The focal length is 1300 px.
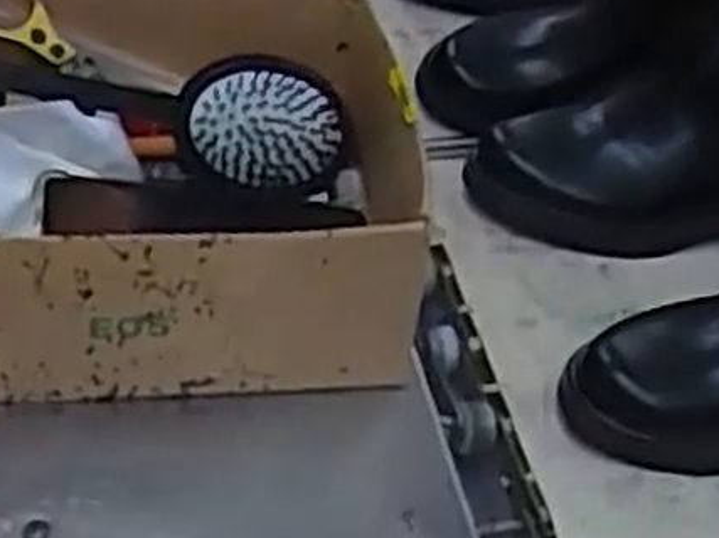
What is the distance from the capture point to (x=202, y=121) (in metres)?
0.638

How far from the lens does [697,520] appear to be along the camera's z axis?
62.9cm

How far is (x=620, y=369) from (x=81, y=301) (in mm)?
265

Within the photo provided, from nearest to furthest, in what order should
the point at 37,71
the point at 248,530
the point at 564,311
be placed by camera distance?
the point at 248,530 → the point at 37,71 → the point at 564,311

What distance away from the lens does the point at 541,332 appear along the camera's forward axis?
0.703 m

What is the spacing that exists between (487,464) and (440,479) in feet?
0.237

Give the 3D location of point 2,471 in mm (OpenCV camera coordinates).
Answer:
(-157, 89, 584)

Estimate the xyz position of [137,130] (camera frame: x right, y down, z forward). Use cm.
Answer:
(-11.8, -7.4, 68.4)

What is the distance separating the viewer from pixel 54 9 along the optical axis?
0.693 metres

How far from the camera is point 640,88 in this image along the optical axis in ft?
2.585

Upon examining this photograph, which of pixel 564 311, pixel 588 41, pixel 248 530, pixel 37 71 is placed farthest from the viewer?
pixel 588 41

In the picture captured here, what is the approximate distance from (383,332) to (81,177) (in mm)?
164

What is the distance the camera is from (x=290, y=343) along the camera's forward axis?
0.603m

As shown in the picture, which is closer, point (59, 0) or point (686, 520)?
point (686, 520)

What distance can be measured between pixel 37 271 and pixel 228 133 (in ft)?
0.459

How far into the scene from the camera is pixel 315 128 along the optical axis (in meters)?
0.652

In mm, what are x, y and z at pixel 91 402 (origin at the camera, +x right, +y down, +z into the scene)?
(-124, 62, 612)

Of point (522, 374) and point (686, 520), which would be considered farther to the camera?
point (522, 374)

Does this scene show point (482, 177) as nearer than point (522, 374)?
No

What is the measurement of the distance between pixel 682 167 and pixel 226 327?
1.028 ft

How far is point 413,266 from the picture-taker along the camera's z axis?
57.6 cm

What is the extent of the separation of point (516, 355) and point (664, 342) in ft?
0.267

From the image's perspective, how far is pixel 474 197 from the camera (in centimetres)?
78.4
